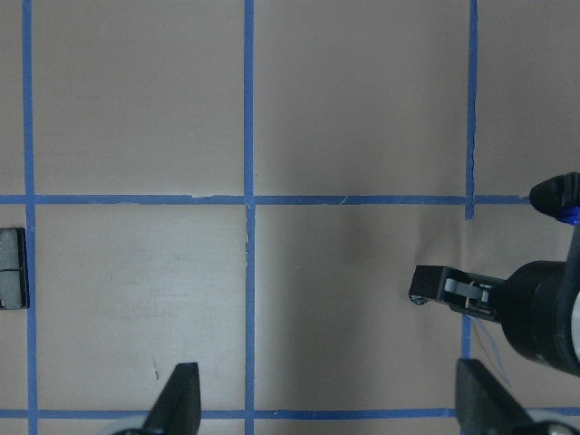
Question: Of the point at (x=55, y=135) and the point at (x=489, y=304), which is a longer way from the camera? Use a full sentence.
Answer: For the point at (x=55, y=135) versus the point at (x=489, y=304), the deeper object is the point at (x=55, y=135).

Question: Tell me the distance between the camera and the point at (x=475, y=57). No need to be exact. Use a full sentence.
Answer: The point at (x=475, y=57) appears at a camera distance of 459 mm.

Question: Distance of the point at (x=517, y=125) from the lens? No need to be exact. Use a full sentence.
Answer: The point at (x=517, y=125) appears at a camera distance of 462 mm.

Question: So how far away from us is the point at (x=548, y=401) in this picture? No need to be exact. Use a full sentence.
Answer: From the lens, the point at (x=548, y=401) is about 474 mm away.

